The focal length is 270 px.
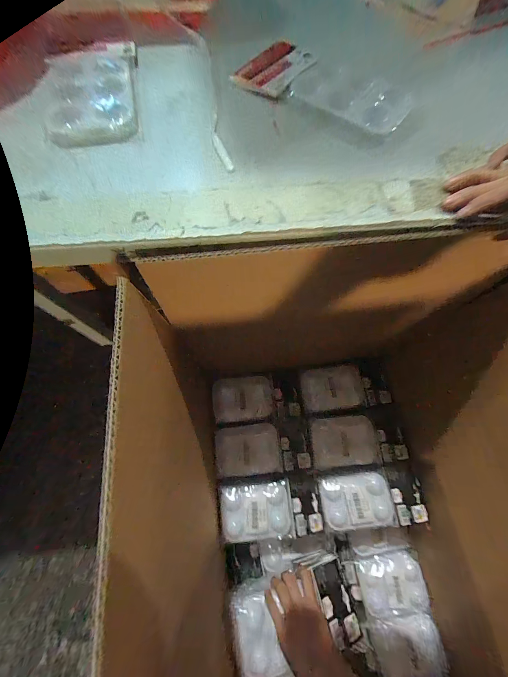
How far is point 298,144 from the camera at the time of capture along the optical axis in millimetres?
285

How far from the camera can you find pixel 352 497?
1.655 feet

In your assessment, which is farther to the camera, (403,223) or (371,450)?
(371,450)

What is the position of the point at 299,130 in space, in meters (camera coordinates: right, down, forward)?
(0.049, -0.224, 0.286)

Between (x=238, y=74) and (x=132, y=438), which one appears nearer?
(x=238, y=74)

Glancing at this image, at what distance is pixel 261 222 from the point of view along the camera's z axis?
0.765 ft

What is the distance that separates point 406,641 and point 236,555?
0.352 m

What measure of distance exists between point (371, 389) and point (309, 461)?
20.2 cm

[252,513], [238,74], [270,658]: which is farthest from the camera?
[252,513]

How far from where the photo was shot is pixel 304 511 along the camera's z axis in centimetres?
50.5

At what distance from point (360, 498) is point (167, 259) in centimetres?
53.8

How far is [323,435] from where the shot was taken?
548 mm

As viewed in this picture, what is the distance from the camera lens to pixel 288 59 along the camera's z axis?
31.3cm

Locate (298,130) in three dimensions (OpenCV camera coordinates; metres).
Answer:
(0.048, -0.224, 0.286)

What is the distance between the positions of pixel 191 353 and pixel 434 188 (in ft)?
1.512

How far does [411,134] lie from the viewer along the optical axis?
285 millimetres

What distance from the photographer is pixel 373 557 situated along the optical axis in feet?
1.848

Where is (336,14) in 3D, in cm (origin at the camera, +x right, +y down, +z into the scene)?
(15.3, -59.9, 48.9)

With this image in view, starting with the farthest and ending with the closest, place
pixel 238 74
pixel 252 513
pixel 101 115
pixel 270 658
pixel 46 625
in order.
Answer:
pixel 46 625, pixel 252 513, pixel 270 658, pixel 238 74, pixel 101 115

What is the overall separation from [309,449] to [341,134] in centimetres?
50.8

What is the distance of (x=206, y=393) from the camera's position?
1.836 ft

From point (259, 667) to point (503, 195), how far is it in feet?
2.038

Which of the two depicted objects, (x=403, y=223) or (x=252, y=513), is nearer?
(x=403, y=223)
